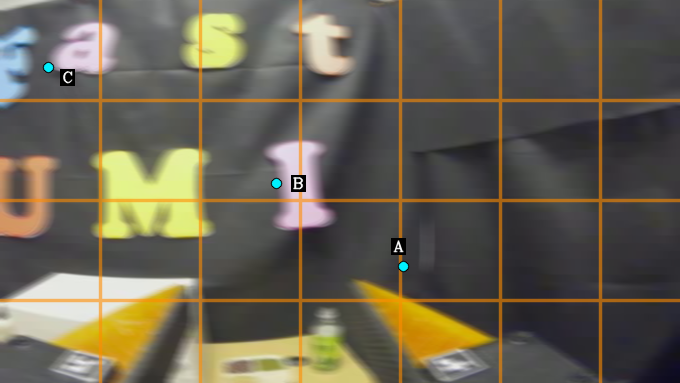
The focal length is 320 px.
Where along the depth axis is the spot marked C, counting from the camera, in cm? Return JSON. {"estimate_cm": 59}
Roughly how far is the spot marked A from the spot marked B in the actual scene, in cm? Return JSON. {"estimate_cm": 53}
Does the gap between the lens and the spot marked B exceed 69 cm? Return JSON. {"estimate": true}
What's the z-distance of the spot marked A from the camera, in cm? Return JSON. {"estimate_cm": 103}
